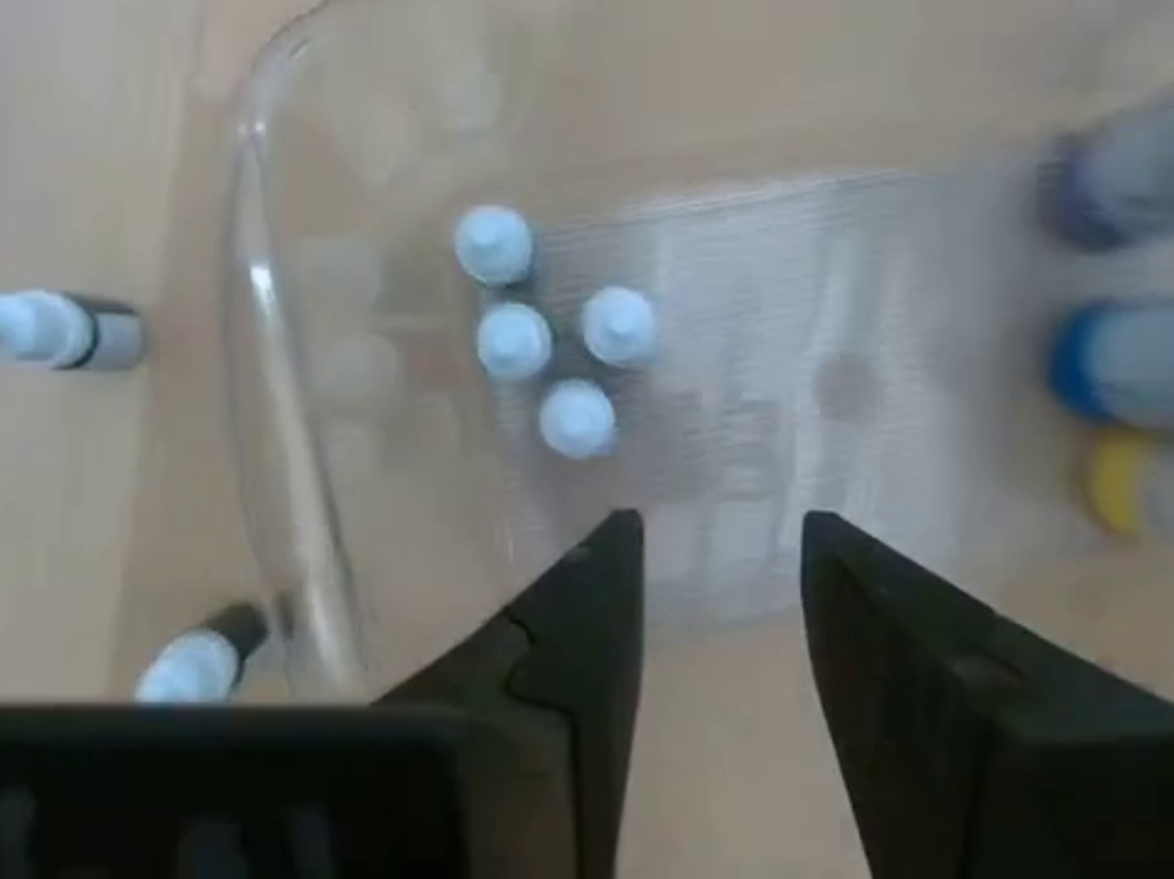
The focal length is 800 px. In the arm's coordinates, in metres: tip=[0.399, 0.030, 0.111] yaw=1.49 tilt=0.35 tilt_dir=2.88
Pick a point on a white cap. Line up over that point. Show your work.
White cap: pixel (575, 411)
Spot straight below the gripper: (652, 492)
Offset right in the image ≈ -0.021 m
Offset up in the image ≈ 0.022 m
Image right, in the arm's axes = (cos(yaw), sin(yaw)) = (cos(1.49), sin(1.49)) = (0.081, 0.997)
Image up, in the arm's axes = (-sin(yaw), cos(yaw)) = (-0.997, 0.081)
Move = offset right × image right + offset up × image up = -0.021 × (0.081, 0.997) + 0.022 × (-0.997, 0.081) = (-0.024, -0.019) m
Goal = tip + move = (0.399, 0.030) + (-0.024, -0.019) = (0.375, 0.011) m
Distance to move = √((-0.024)² + (-0.019)²) = 0.031 m
Lined up before moving (within 0.02 m)? 0.031 ≥ 0.02, so no
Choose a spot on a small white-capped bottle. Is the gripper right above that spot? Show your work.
Small white-capped bottle: pixel (514, 330)
Spot straight below the gripper: (652, 492)
Offset right in the image ≈ -0.034 m
Offset up in the image ≈ 0.040 m
Image right, in the arm's axes = (cos(yaw), sin(yaw)) = (cos(1.49), sin(1.49)) = (0.081, 0.997)
Image up, in the arm's axes = (-sin(yaw), cos(yaw)) = (-0.997, 0.081)
Move = offset right × image right + offset up × image up = -0.034 × (0.081, 0.997) + 0.040 × (-0.997, 0.081) = (-0.043, -0.031) m
Goal = tip + move = (0.399, 0.030) + (-0.043, -0.031) = (0.356, -0.001) m
Distance to move = √((-0.043)² + (-0.031)²) = 0.053 m
Lined up (within 0.02 m)? 0.053 ≥ 0.02, so no
